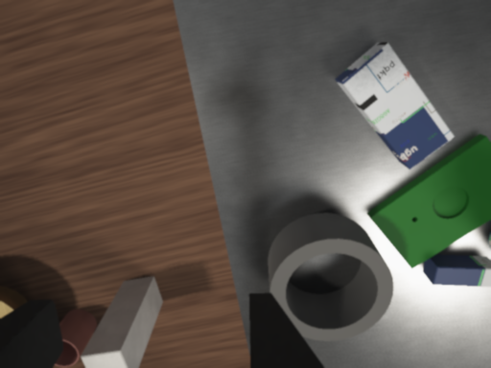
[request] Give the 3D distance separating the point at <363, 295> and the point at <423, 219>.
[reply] 8.5 centimetres.
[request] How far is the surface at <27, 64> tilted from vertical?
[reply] 90°.
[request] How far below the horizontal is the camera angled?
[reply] 70°.
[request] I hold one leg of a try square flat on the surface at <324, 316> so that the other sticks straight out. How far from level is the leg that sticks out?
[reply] 0°.
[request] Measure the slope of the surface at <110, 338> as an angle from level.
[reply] 90°.
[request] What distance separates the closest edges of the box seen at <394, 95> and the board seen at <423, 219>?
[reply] 2.3 centimetres.
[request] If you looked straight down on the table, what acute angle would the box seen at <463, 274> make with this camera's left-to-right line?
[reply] 2°.
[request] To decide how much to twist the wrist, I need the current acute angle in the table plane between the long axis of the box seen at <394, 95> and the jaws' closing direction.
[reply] 50°.
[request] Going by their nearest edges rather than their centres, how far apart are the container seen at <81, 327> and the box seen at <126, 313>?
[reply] 4.5 centimetres.
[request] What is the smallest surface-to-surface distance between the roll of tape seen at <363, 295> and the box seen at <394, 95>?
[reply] 6.5 centimetres.
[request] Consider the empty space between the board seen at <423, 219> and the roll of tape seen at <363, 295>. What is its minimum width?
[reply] 1.0 centimetres.
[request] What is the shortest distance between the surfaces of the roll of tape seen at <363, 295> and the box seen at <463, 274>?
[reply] 4.6 centimetres.
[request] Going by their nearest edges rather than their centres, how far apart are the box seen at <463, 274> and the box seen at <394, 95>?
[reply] 9.8 centimetres.
